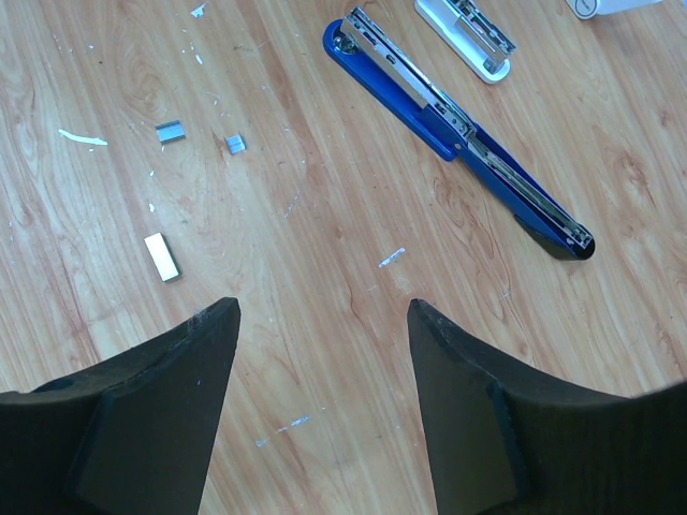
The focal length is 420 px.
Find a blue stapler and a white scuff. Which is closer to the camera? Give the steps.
Blue stapler: at (356, 43), depth ≈ 34.0 cm
White scuff: at (68, 134), depth ≈ 30.4 cm
Comparison: 30.4 < 34.0
Closer: white scuff
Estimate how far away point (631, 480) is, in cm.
4.2
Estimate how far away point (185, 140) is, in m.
0.320
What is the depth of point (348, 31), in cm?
33.3
